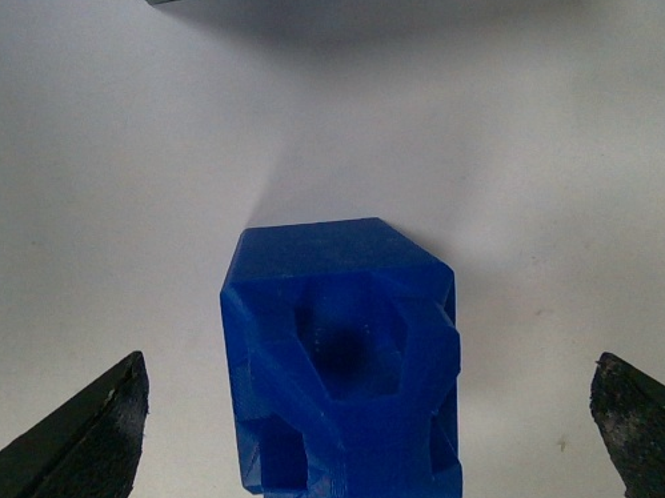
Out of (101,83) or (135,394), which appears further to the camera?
(101,83)

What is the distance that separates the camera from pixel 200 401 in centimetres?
17.4

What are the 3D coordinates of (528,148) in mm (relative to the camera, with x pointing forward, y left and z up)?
(176, -64, 33)

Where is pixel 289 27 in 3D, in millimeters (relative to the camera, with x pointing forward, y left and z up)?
(159, 13, 67)

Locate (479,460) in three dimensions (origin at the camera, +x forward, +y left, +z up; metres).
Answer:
(0.195, -0.054, -0.077)

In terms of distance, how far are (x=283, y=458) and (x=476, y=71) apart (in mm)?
132

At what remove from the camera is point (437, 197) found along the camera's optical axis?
174 millimetres

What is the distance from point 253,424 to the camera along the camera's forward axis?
0.10 meters

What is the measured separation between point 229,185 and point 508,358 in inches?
4.45

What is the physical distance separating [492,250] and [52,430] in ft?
0.47

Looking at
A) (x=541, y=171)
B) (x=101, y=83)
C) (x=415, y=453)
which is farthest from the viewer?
(x=541, y=171)

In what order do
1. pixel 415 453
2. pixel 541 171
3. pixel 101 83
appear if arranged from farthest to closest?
pixel 541 171 → pixel 101 83 → pixel 415 453

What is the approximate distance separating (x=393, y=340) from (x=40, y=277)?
0.12 m

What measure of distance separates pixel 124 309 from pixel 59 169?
1.85 inches

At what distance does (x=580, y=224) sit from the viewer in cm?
18.3

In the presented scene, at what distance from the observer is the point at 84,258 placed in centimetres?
16.1

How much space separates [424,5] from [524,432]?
151 millimetres

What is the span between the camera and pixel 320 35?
0.16 m

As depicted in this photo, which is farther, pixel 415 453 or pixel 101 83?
pixel 101 83

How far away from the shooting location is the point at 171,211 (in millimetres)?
162

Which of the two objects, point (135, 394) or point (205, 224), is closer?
point (135, 394)

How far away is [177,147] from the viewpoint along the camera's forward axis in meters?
0.16

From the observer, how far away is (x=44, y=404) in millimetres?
167
